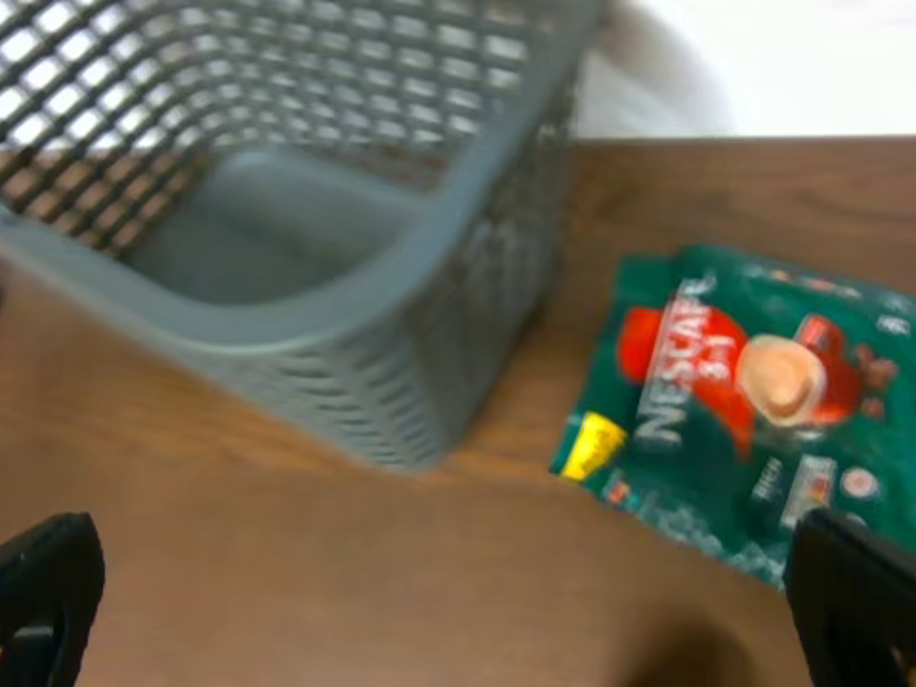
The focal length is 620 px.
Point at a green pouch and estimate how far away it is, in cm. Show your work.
Position in the image: (754, 418)
Edge pixels: (744, 570), (818, 275)
Apparent size = √((818 - 744)² + (570 - 275)²) = 304 px
Real size ≈ 19.4 cm
Depth = focal length · real size / apparent size = 620 · 19.4 / 304 = 39.6 cm
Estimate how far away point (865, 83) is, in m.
0.513
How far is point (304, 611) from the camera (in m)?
0.415
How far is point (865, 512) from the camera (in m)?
0.327
